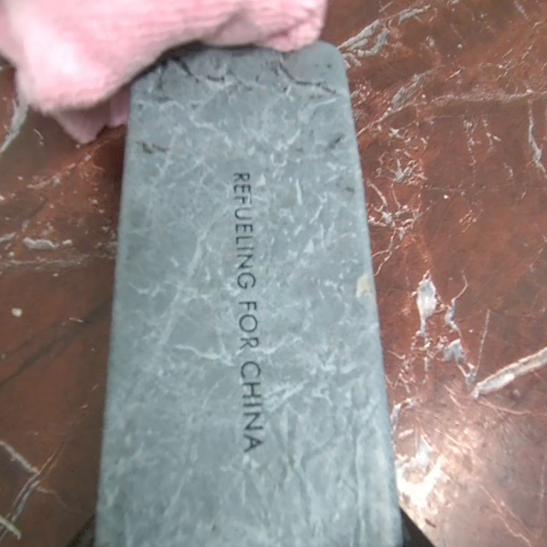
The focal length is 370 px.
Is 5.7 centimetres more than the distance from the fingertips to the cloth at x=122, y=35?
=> no
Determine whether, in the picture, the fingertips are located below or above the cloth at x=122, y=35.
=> below
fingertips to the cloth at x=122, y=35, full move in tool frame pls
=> 3.5 centimetres left; 10.5 centimetres up; 5.9 centimetres forward
